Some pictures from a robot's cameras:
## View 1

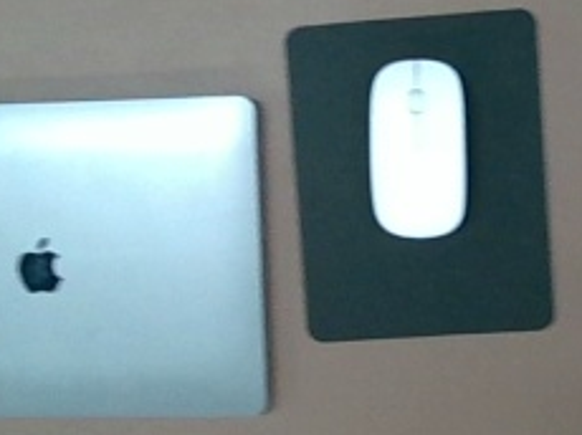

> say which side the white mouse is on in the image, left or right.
right
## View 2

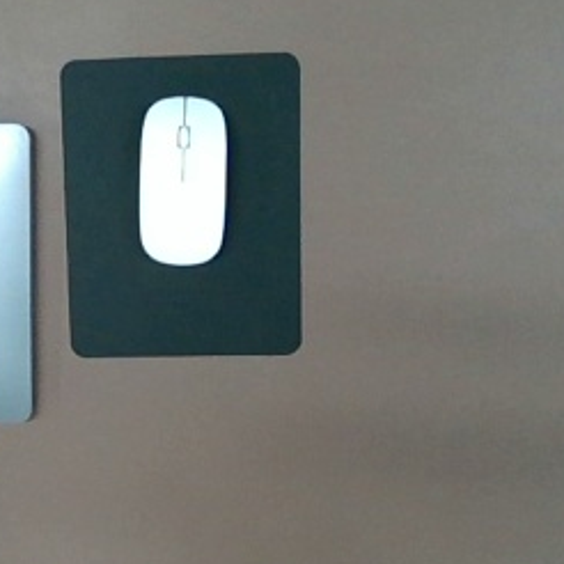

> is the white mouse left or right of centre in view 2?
left
